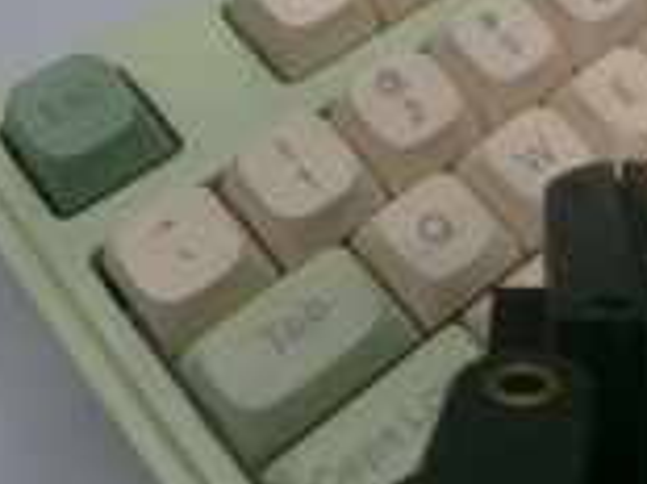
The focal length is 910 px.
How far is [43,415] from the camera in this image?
155 mm

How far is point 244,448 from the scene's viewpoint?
0.390ft

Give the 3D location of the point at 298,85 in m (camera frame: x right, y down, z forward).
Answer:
(-0.003, -0.025, 0.145)

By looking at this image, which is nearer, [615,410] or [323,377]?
[615,410]

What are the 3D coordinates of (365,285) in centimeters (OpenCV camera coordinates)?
(0.6, 0.6, 12.3)

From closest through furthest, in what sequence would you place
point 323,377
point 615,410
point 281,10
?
point 615,410 → point 323,377 → point 281,10

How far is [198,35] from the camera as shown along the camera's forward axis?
152 millimetres

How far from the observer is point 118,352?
12.8 centimetres

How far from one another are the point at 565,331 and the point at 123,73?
3.88 inches

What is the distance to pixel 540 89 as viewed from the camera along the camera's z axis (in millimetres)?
137

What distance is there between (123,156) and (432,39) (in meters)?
0.05

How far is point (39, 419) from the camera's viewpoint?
0.15m

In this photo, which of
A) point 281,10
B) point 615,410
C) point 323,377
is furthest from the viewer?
point 281,10

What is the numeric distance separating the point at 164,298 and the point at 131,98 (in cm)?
3.1

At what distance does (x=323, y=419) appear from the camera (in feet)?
0.39

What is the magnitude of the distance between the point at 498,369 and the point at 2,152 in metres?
0.10

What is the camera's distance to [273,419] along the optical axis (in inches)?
4.62

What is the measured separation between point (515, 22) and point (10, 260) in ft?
0.26

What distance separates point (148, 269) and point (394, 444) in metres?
0.04

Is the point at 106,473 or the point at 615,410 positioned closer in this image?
the point at 615,410

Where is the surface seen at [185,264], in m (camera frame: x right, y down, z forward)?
(-0.017, 0.003, 0.125)

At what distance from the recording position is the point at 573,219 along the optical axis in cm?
8.4
